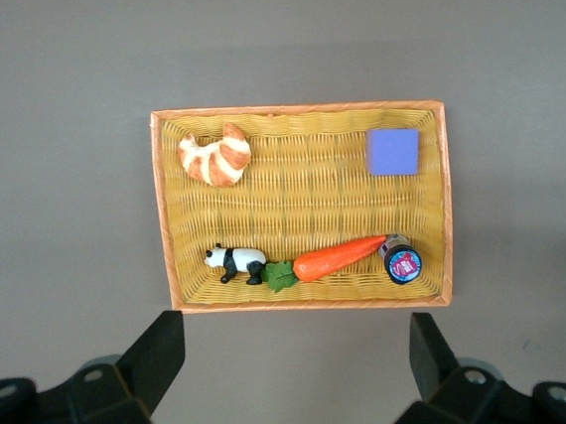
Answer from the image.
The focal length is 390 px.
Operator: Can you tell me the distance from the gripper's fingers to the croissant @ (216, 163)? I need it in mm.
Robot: 402 mm
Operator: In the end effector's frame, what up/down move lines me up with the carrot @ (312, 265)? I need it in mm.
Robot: down 82 mm
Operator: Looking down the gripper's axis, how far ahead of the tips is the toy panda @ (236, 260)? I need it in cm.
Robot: 39 cm
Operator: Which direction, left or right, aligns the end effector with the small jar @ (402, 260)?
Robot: right
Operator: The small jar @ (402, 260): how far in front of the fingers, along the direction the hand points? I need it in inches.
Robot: 13 in
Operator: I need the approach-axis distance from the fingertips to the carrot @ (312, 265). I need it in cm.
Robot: 39 cm
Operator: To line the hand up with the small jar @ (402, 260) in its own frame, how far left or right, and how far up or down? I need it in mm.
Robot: right 117 mm; down 60 mm
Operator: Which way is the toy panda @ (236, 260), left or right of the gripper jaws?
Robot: left
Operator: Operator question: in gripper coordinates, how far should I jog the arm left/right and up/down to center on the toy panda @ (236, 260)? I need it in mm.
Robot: left 114 mm; down 76 mm
